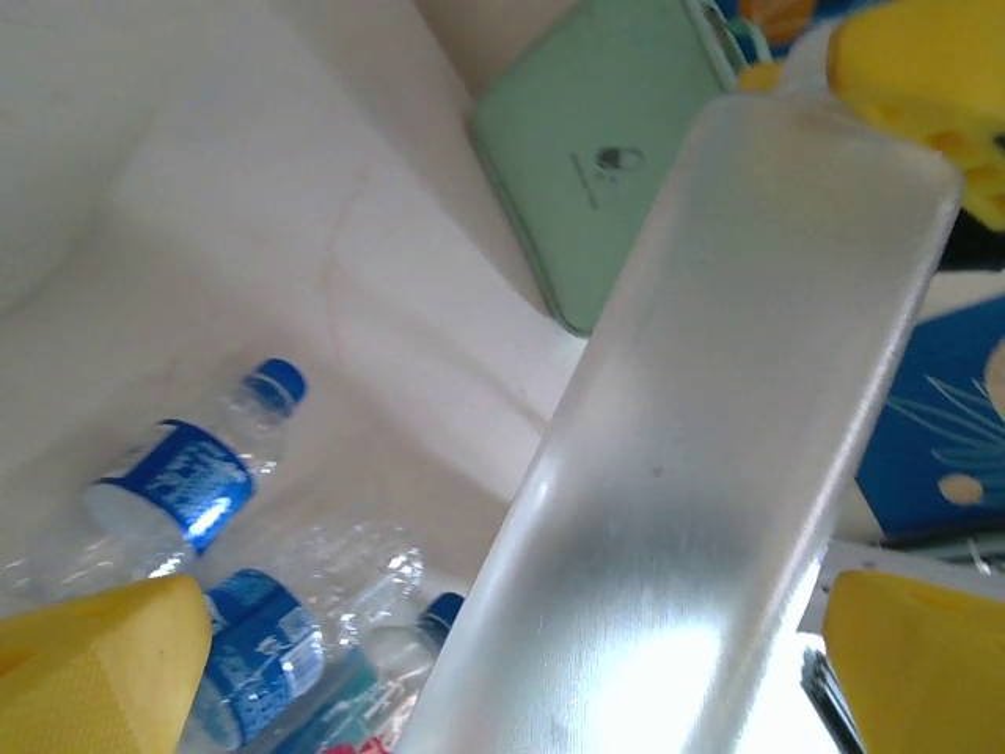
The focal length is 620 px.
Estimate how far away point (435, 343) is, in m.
0.47
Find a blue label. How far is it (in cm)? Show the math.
Pixel: (190, 475)
Endpoints: (141, 448), (233, 514)
Span in the image = √((233 − 141)² + (514 − 448)²) = 113 px
True span ≈ 4.8 cm
Depth = focal length × true span ÷ span in the image = 620 × 4.8 ÷ 113 = 26.3 cm
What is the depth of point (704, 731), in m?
0.11
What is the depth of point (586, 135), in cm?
51.8
